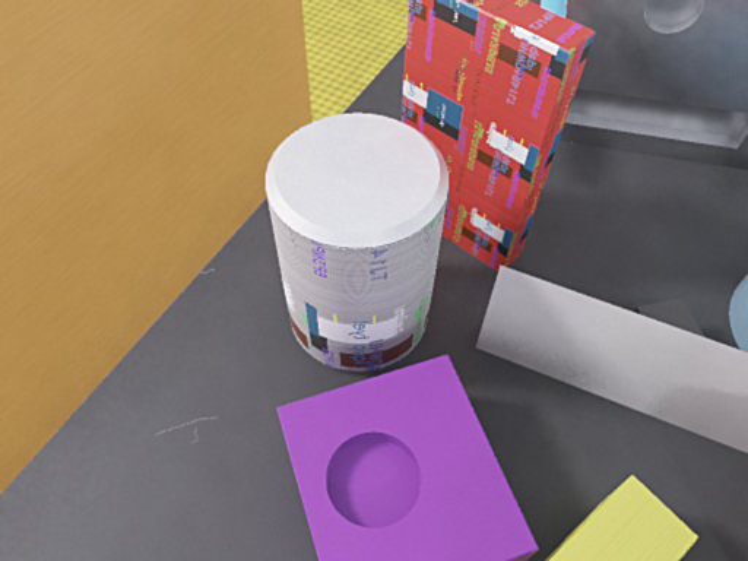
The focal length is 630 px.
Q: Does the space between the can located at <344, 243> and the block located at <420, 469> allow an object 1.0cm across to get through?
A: Yes.
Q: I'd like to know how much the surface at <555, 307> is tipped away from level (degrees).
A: Roughly 90 degrees.
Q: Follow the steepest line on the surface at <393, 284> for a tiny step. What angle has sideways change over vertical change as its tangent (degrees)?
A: Roughly 0 degrees.
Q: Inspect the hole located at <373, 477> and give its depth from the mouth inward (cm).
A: Roughly 0.8cm.
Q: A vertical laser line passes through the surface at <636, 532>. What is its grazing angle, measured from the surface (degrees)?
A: Roughly 90 degrees.
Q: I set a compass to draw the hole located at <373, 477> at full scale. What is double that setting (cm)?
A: Roughly 3.8cm.
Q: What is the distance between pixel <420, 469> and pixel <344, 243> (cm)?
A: Roughly 9.7cm.
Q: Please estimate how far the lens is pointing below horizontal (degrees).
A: Roughly 55 degrees.
